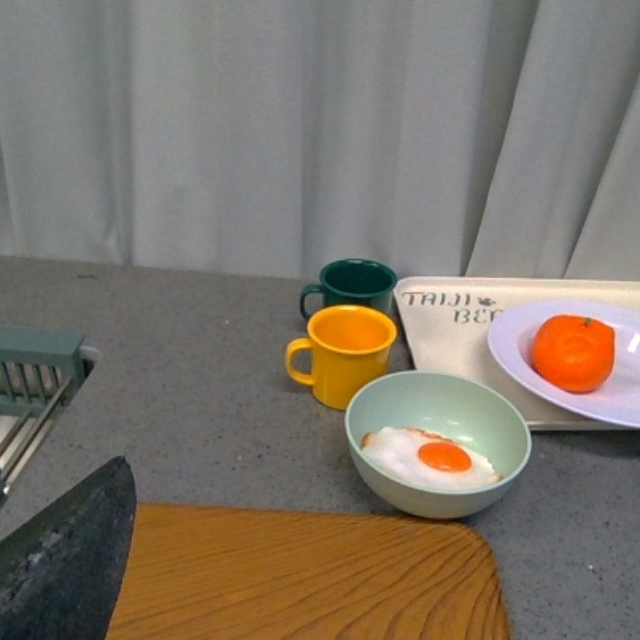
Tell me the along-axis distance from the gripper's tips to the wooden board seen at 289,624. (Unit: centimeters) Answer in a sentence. The forward offset of the wooden board seen at 289,624 from the gripper's fingertips along the gripper's pointing direction is 16.5 centimeters.
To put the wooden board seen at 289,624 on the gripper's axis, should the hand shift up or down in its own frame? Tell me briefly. Go down.
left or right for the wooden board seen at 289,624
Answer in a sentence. With the gripper as reference, the wooden board seen at 289,624 sits to the left.
